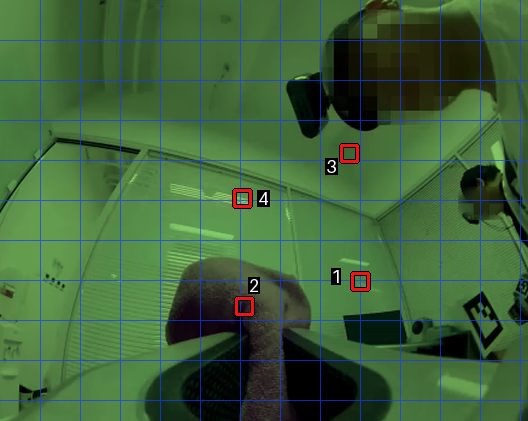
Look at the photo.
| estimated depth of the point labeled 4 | 1.4m |
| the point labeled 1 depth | 1.4m |
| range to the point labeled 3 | 2.5m |
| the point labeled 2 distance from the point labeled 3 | 2.9m |
